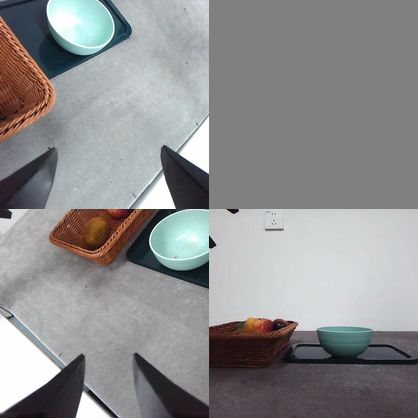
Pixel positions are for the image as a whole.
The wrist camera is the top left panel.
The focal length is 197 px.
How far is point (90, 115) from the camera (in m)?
0.350
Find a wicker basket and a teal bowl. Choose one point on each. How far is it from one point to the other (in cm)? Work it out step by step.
Wicker basket: at (11, 78), depth: about 29.9 cm
Teal bowl: at (81, 24), depth: about 40.1 cm
Gap across the image: about 15.2 cm
Depth gap = 40.1 - 29.9 = 10.2 cm
Distance = sqrt(gap across the image^2 + depth gap^2) = sqrt(15.2^2 + 10.2^2) = 18.3 cm
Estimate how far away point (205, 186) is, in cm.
7.7
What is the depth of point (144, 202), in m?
0.334
